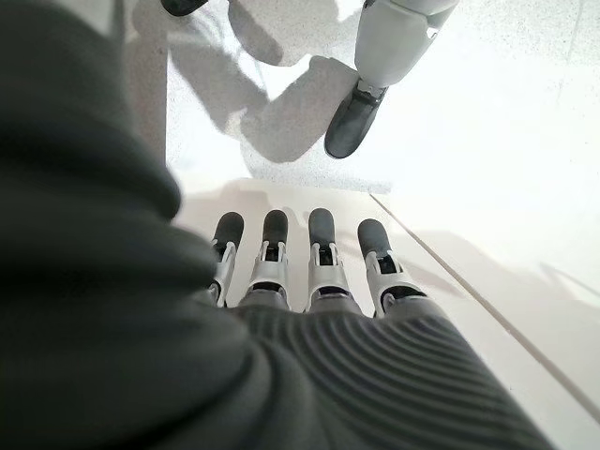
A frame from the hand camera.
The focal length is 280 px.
The actual distance between the point at <178, 128> and the point at <518, 77> is close to 576mm.
Measured from the camera, the point at <518, 77> is 434mm away.
In this image, the depth of the point at <482, 186> is roughly 473mm.
distance from the point at <536, 79> to the point at <482, 186> is roughly 178mm
The point at <178, 128> sits 529mm from the camera.
